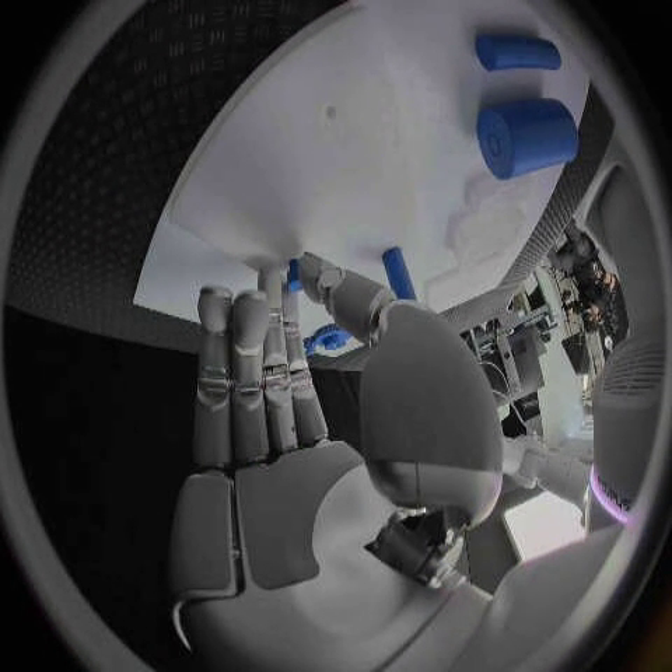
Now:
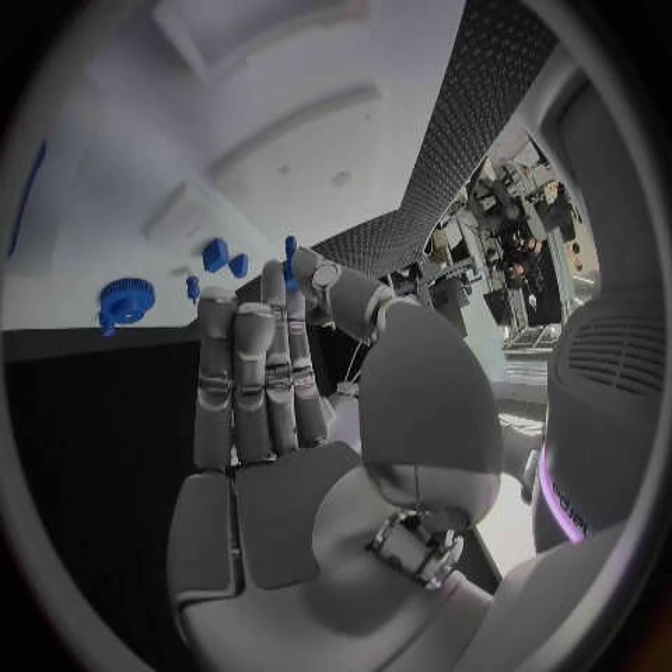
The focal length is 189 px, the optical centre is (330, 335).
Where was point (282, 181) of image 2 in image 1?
[451, 285]
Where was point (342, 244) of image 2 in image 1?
[456, 309]
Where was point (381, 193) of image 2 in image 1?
[489, 283]
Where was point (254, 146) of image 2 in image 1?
[450, 273]
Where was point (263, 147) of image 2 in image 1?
[453, 274]
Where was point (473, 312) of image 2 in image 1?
[552, 361]
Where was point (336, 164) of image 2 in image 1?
[475, 276]
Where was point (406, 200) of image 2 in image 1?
[501, 282]
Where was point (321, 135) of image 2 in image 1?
[475, 268]
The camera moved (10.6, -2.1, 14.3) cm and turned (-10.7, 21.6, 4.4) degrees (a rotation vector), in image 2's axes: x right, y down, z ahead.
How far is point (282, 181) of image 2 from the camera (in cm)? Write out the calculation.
In image 1: (451, 285)
Lens distortion: too large to triangulate
Estimated depth ≈ 11.9 cm
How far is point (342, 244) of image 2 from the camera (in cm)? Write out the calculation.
In image 1: (456, 309)
Lens distortion: too large to triangulate
Estimated depth ≈ 28.9 cm
